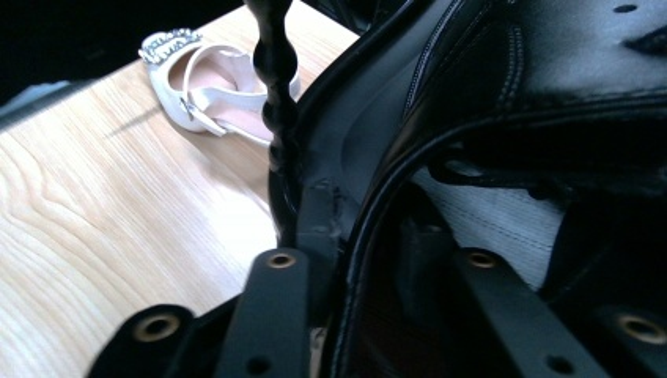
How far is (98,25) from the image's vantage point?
0.942 meters

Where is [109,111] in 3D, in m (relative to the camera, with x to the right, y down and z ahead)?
(-0.219, -0.076, 0.333)

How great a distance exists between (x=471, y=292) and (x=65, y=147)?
36.9 centimetres

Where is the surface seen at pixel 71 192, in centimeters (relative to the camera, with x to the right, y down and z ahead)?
(-22.1, 0.4, 28.7)

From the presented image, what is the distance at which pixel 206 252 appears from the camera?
0.268m

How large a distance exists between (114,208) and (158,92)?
0.114 m

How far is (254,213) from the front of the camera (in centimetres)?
28.7

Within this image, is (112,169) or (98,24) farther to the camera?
(98,24)

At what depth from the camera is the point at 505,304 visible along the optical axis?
59 mm

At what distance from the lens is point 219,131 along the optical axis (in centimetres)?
26.3

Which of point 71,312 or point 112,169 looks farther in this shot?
point 112,169

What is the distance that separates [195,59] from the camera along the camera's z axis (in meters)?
0.286

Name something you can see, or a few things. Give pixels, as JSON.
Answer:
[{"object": "dark shoe", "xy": [504, 101]}]

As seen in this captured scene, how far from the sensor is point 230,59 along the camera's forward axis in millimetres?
302

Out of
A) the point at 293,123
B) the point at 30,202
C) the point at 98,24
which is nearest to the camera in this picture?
the point at 293,123

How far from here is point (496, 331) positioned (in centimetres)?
5.3

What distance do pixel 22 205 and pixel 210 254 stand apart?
16.3 centimetres

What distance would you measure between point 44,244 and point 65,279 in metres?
0.037
